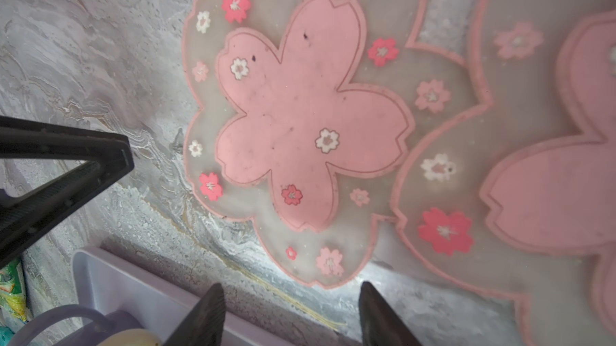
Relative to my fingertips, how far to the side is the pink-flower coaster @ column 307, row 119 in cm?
1.0 centimetres to the right
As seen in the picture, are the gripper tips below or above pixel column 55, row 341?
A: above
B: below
A
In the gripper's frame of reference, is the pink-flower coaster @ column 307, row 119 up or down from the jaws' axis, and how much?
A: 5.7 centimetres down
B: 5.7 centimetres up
B
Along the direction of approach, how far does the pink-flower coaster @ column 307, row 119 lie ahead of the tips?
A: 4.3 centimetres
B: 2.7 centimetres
A
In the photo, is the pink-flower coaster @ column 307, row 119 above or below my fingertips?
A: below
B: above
B
